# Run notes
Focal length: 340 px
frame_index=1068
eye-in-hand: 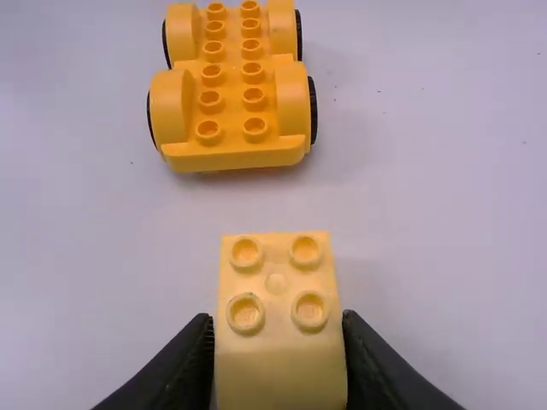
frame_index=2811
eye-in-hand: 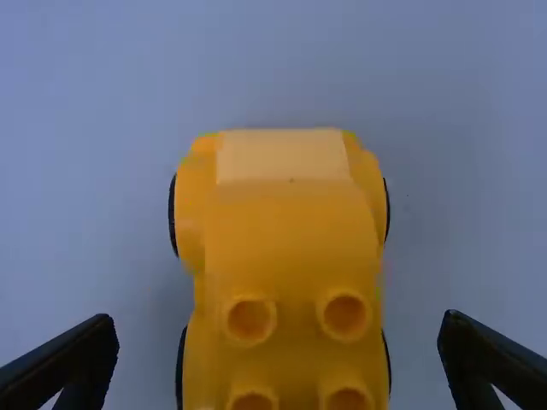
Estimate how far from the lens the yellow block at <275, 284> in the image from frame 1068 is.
The range from the camera to the yellow block at <275, 284> in the image from frame 1068 is 9.3 cm.
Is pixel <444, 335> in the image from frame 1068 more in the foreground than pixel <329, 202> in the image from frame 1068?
yes
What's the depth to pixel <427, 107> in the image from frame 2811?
Pixel <427, 107> in the image from frame 2811 has a depth from the camera of 12.4 cm.
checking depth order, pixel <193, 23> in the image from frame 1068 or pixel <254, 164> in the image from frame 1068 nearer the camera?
For pixel <193, 23> in the image from frame 1068 versus pixel <254, 164> in the image from frame 1068, closer to the camera is pixel <254, 164> in the image from frame 1068.
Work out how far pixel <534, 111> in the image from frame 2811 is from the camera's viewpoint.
Seen from the camera, pixel <534, 111> in the image from frame 2811 lies at a depth of 12.6 cm.
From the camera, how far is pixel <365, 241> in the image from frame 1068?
In camera coordinates, pixel <365, 241> in the image from frame 1068 has a depth of 11.7 cm.
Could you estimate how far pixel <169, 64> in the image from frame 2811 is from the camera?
The distance from the camera to pixel <169, 64> in the image from frame 2811 is 11.8 cm.
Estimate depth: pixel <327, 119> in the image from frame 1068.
Pixel <327, 119> in the image from frame 1068 has a depth from the camera of 14.9 cm.
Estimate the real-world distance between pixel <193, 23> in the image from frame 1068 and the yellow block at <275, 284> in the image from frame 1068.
Taking depth into account, pixel <193, 23> in the image from frame 1068 and the yellow block at <275, 284> in the image from frame 1068 are 11.8 cm apart.
